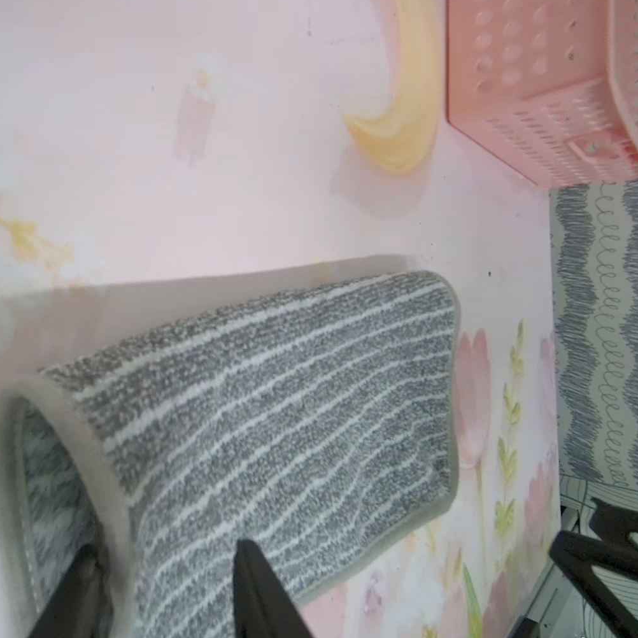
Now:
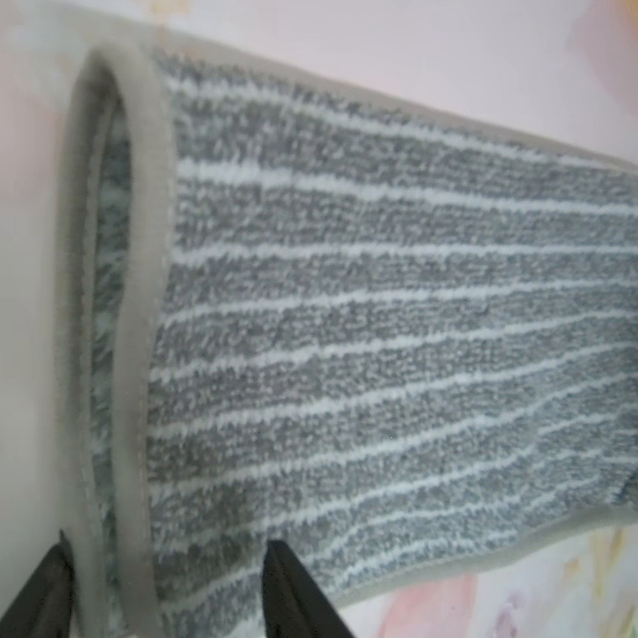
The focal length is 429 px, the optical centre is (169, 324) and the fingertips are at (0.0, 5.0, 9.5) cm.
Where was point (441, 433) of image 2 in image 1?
[294, 506]
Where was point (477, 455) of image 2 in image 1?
[320, 509]
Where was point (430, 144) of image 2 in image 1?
[245, 328]
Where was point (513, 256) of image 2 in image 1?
[314, 364]
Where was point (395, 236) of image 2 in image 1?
[239, 393]
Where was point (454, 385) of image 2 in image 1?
[295, 466]
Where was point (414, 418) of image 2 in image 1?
[277, 505]
